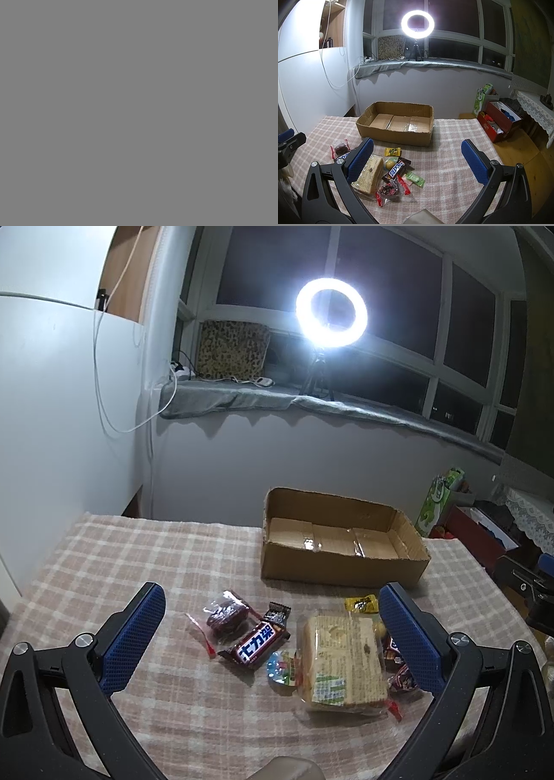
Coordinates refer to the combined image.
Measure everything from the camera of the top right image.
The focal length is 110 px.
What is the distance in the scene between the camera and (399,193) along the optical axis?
0.173 meters

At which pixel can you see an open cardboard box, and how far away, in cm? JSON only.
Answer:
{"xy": [397, 136], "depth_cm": 30.7}

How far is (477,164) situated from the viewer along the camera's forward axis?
0.070m

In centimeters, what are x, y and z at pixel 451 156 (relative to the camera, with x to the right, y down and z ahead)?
(10.4, 14.4, 28.4)

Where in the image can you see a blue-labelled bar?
(343, 156)

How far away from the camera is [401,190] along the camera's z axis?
0.188m

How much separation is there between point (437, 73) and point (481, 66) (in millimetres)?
643

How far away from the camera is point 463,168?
0.242 meters

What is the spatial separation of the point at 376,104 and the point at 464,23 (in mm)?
1703

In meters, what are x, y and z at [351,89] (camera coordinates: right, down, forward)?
(-0.564, -0.169, 0.789)

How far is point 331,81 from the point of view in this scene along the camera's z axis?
51.8 centimetres

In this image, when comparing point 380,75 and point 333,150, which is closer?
point 333,150

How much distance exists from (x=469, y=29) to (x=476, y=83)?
3.639 feet

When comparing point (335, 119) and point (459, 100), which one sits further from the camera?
point (459, 100)

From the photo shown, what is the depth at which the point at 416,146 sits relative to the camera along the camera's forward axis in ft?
1.072

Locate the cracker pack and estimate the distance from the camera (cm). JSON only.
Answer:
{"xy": [371, 174], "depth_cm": 19.6}

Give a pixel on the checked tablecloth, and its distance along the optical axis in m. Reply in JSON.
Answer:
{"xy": [450, 165], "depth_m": 0.256}

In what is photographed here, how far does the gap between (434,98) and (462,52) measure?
1.061 metres

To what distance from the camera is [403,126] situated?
0.409 metres

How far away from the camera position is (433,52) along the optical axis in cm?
136.0

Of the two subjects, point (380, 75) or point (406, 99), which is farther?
point (406, 99)
